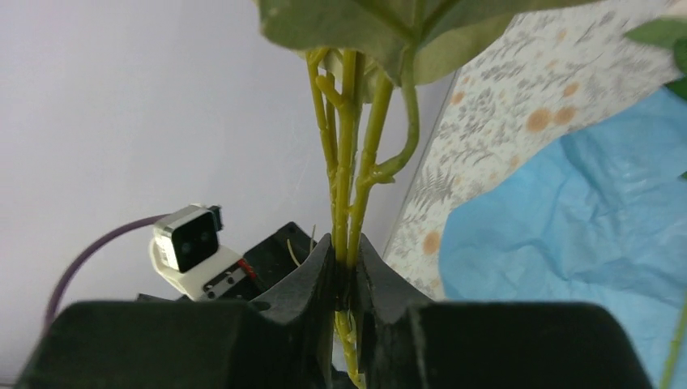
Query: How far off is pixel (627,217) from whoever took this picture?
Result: Around 36.2 centimetres
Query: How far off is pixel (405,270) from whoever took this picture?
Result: Around 67.8 centimetres
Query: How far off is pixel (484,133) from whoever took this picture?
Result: Around 60.3 centimetres
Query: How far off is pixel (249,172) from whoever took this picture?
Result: Around 71.8 centimetres
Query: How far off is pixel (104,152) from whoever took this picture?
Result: Around 62.0 centimetres
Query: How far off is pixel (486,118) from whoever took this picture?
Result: Around 60.9 centimetres
